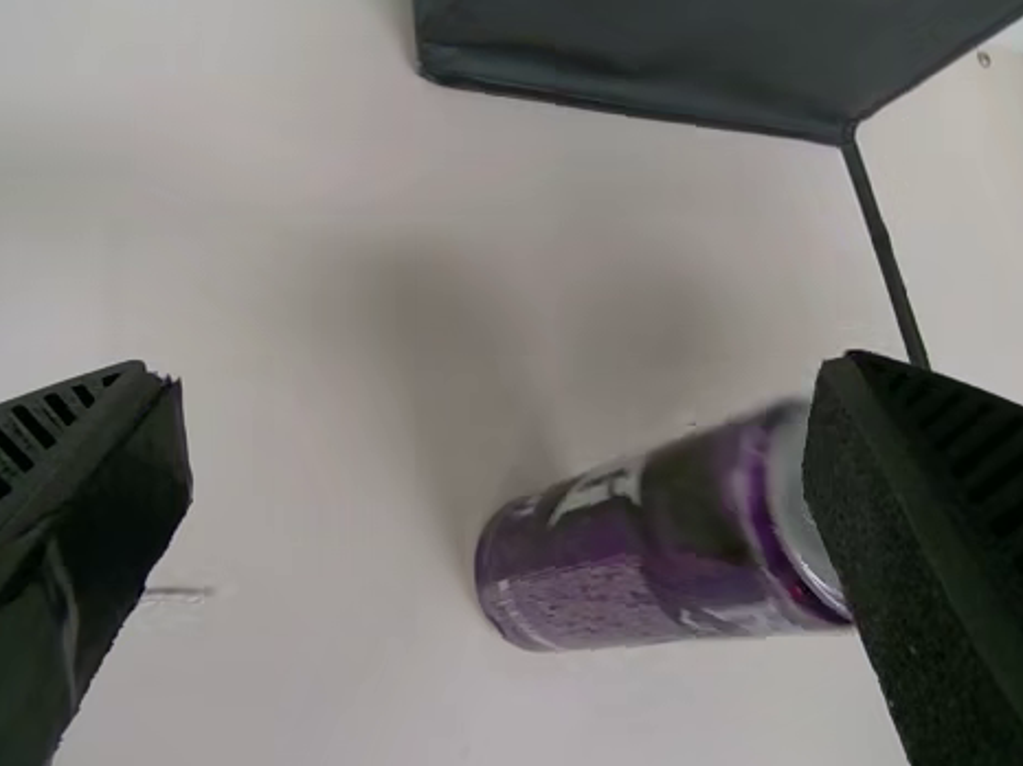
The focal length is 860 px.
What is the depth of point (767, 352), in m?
0.425
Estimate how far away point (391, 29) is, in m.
0.366
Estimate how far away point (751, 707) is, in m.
0.348
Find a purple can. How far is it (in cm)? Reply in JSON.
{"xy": [679, 541], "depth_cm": 21.2}
